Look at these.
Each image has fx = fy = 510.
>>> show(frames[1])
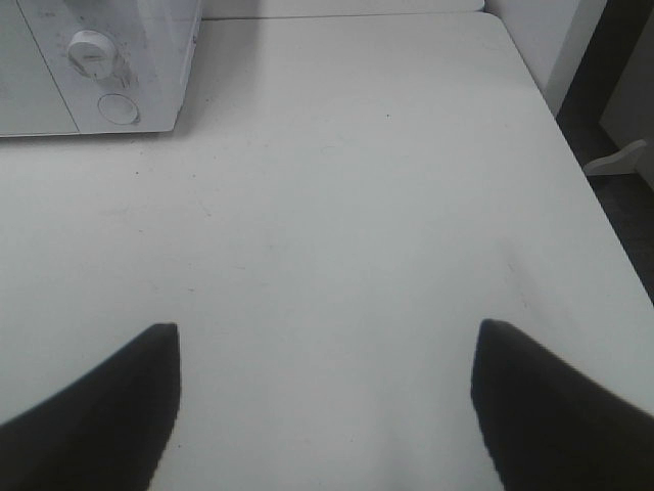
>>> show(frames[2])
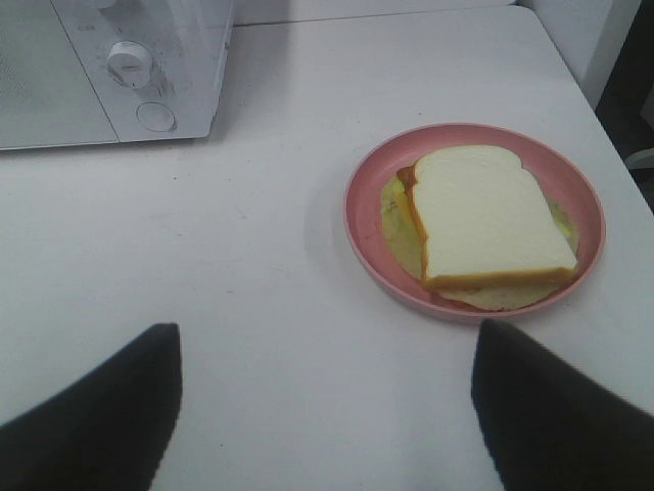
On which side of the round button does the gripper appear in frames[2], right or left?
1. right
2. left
1
